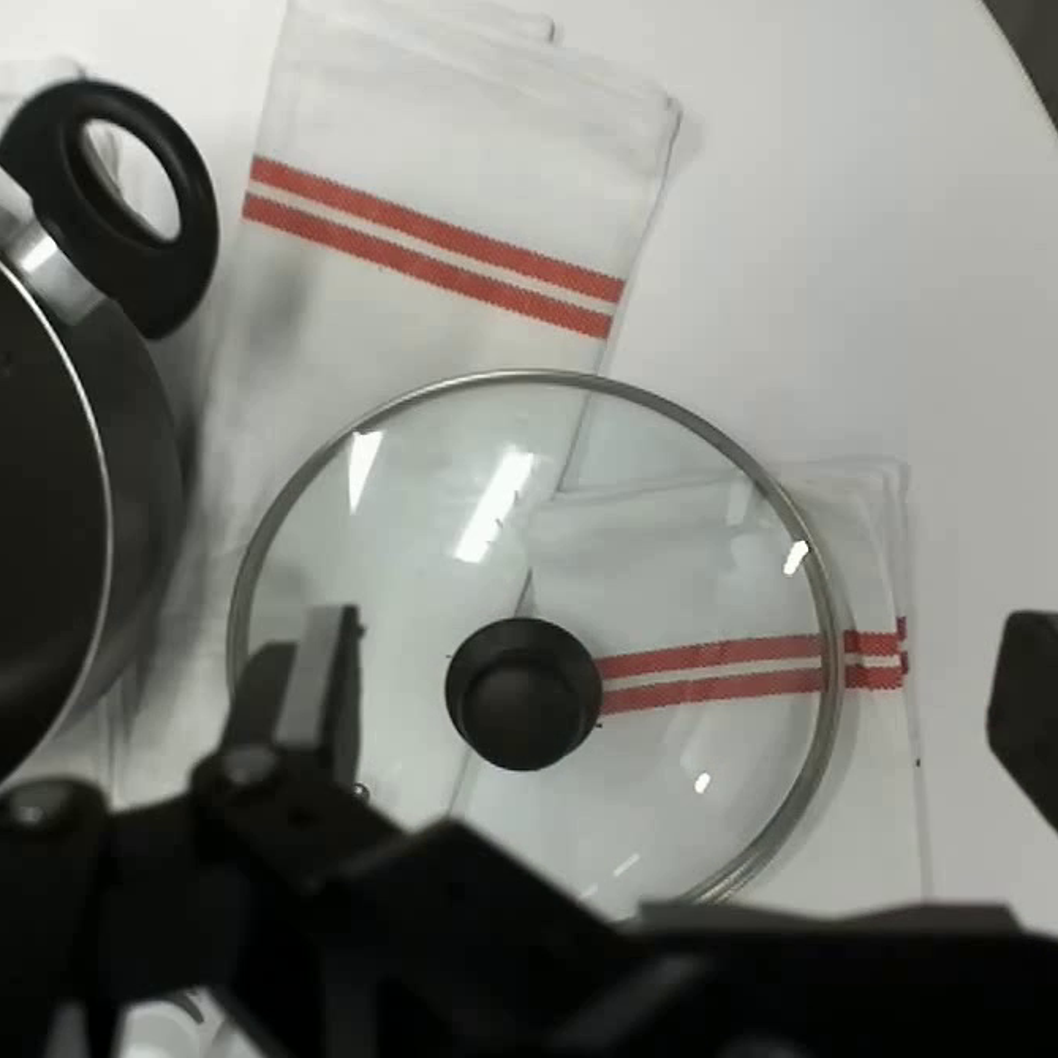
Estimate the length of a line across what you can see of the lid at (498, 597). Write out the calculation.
Physical span ~ 24.7 cm
Edge pixels: (276, 501), (832, 741)
Span in pixels = sqrt((832 - 276)**2 + (741 - 501)**2) = 606 px
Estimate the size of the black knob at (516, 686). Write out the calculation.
Physical span ~ 5.8 cm
Edge pixels: (468, 638), (576, 745)
Span in pixels = sqrt((576 - 468)**2 + (745 - 638)**2) = 152 px
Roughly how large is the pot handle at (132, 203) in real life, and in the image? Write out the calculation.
Physical span ~ 7.8 cm
Edge pixels: (45, 89), (202, 295)
Span in pixels = sqrt((202 - 45)**2 + (295 - 89)**2) = 259 px
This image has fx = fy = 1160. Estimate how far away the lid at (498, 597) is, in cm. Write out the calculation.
Distance from the camera = focal length * physical span / span in pixels = 1160 * 24.7 / 606 = 47.3 cm
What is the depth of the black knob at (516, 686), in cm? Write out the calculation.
Distance from the camera = focal length * physical span / span in pixels = 1160 * 5.8 / 152 = 44.3 cm
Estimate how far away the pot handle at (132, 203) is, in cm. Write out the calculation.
Distance from the camera = focal length * physical span / span in pixels = 1160 * 7.8 / 259 = 34.9 cm
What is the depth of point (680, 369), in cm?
46.0
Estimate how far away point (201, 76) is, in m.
0.47
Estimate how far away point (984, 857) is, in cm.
47.8
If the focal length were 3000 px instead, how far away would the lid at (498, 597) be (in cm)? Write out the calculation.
Distance from the camera = focal length * physical span / span in pixels = 3000 * 24.7 / 606 = 122.3 cm
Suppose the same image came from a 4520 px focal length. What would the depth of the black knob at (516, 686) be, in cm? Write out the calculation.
Distance from the camera = focal length * physical span / span in pixels = 4520 * 5.8 / 152 = 172.5 cm
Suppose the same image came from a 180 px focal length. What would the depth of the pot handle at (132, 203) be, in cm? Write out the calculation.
Distance from the camera = focal length * physical span / span in pixels = 180 * 7.8 / 259 = 5.4 cm
